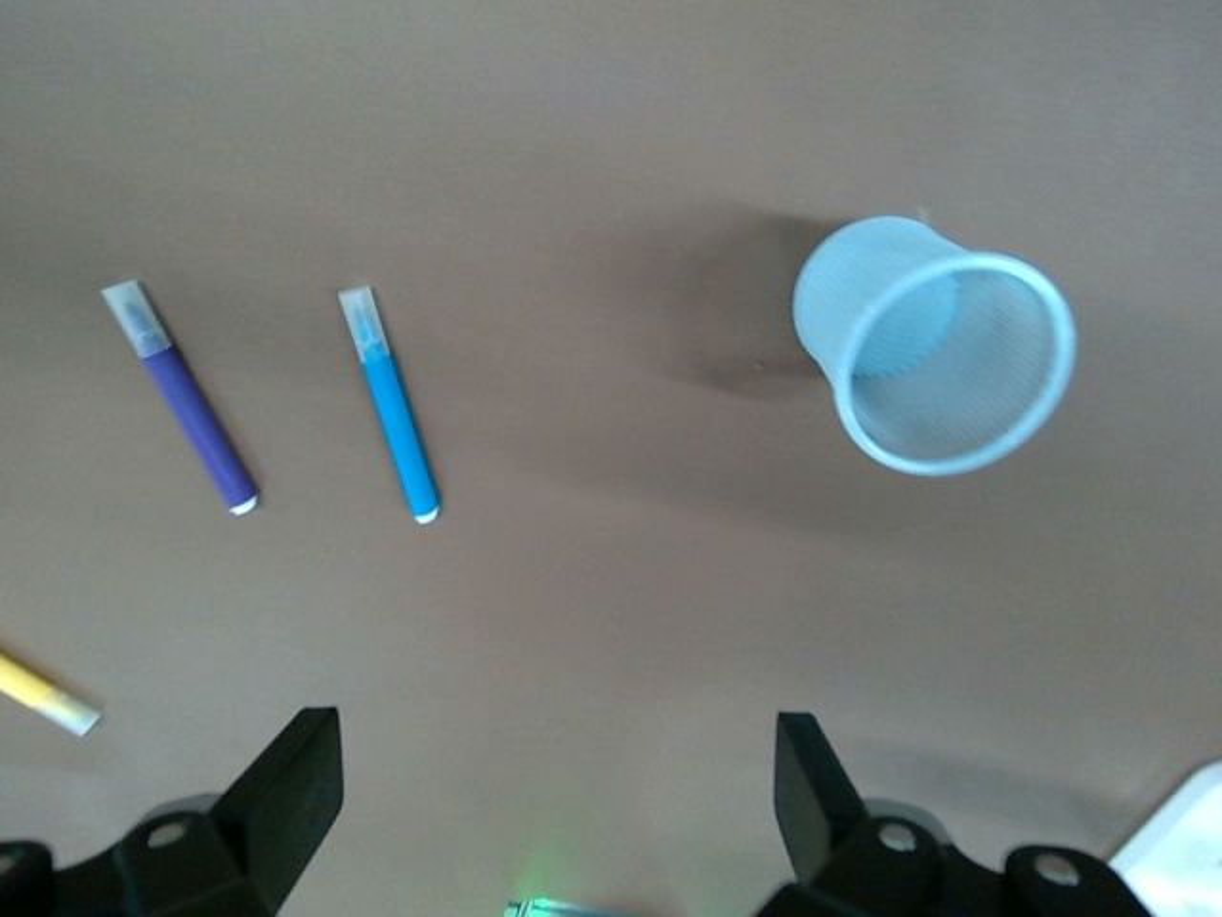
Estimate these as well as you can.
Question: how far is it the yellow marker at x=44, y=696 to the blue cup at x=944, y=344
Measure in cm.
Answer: 59.4cm

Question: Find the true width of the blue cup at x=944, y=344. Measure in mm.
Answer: 120mm

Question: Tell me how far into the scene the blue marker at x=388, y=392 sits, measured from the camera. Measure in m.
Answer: 0.382m

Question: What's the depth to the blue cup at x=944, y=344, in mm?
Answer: 366mm

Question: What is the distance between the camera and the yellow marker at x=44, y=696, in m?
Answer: 0.485m

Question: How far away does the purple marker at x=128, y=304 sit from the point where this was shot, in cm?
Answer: 36.2cm

